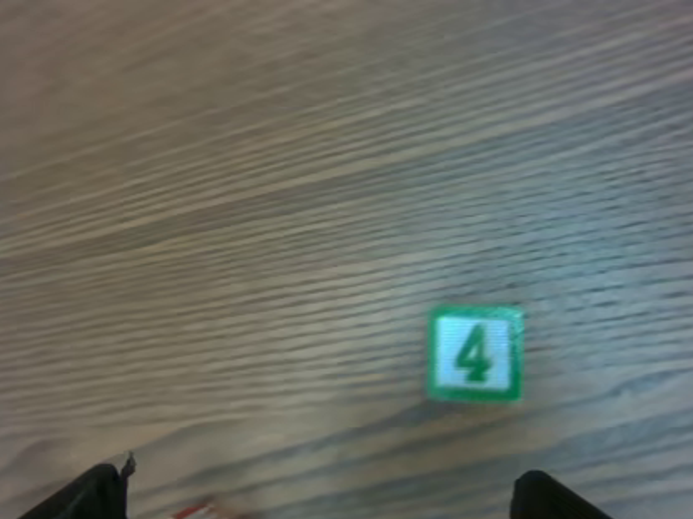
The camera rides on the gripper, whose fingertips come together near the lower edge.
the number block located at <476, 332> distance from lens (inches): 7
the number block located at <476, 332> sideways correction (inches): right by 2
